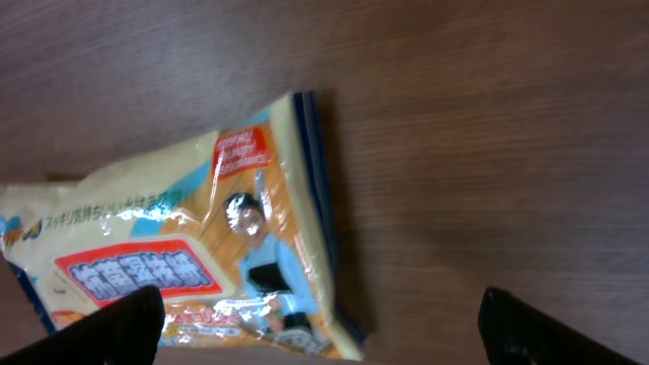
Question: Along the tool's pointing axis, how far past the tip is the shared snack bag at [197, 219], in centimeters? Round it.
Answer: Around 6cm.

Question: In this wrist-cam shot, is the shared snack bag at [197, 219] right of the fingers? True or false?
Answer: False.

